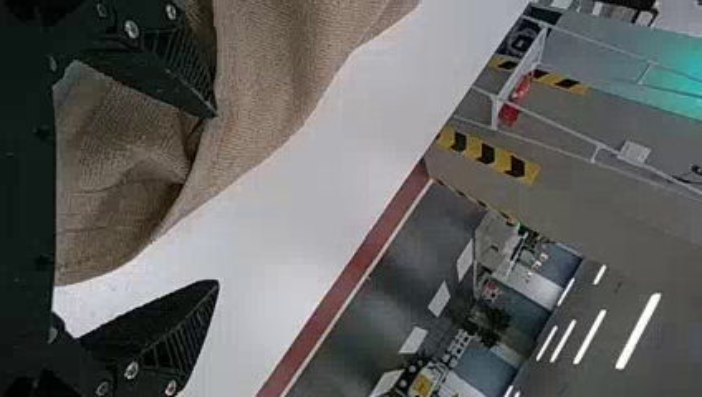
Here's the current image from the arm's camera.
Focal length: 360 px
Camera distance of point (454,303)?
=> It's 887.8 centimeters away.
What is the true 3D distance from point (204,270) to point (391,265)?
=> Roughly 331.5 centimeters in a straight line.
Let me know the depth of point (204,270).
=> About 29.8 centimeters.
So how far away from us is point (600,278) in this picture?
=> 902.6 centimeters or so.
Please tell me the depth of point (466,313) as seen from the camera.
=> Maybe 1315.5 centimeters.
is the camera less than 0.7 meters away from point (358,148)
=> yes
